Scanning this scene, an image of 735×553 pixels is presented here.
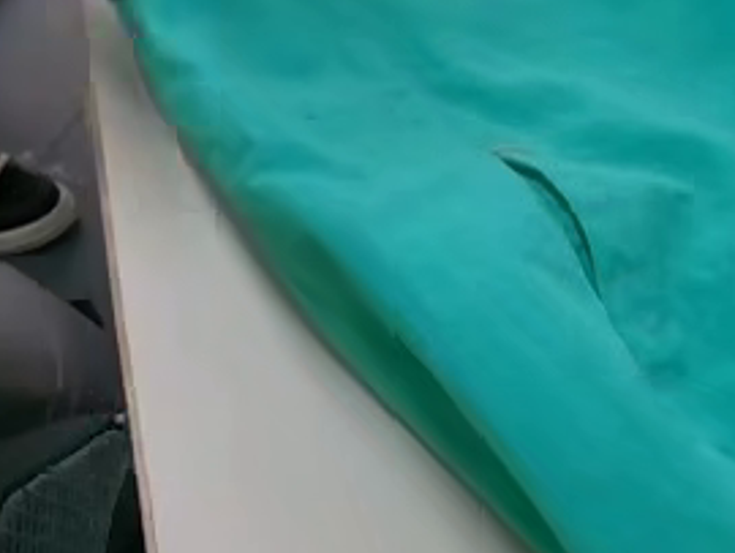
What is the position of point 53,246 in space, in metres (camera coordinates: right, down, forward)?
(-0.312, -0.029, 1.075)

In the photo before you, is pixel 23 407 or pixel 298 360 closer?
pixel 298 360

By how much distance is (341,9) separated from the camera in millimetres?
249

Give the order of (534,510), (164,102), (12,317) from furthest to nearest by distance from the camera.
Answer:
(12,317), (164,102), (534,510)

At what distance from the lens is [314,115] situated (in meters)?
0.224

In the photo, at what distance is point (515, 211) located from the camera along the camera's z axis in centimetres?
19.5

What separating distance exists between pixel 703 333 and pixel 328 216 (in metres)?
0.070

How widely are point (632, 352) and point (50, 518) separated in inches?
4.57

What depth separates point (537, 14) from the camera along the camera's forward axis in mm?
247

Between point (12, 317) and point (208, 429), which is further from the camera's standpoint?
point (12, 317)

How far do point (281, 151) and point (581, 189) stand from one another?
59mm

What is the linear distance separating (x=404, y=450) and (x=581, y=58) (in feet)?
0.336

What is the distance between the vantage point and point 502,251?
18.6 cm

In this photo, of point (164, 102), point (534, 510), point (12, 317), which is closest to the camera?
point (534, 510)

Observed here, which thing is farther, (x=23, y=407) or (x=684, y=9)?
(x=23, y=407)

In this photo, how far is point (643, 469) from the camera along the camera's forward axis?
156 mm

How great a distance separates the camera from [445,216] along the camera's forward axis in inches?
7.69

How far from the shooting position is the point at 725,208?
0.199 meters

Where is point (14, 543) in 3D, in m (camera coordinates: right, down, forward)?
(-0.025, 0.019, 0.076)

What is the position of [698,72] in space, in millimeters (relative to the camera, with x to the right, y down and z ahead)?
(70, -43, 229)

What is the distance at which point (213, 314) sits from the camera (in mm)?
205

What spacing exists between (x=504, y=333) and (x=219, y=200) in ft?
0.244

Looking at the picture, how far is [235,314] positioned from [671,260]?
8.1cm
